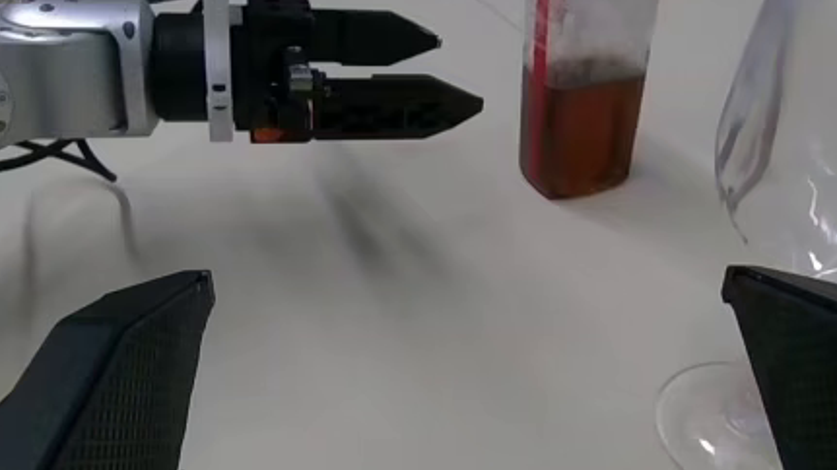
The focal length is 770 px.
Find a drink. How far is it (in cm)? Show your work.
Pixel: (579, 129)
Edge pixels: (523, 128), (636, 128)
Span in the image = 636 - 523 = 113 px
True span: about 5.7 cm
Depth = focal length * true span / span in the image = 770 * 5.7 / 113 = 38.8 cm
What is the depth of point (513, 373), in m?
0.310
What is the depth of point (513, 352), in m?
0.319
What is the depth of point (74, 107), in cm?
31.2
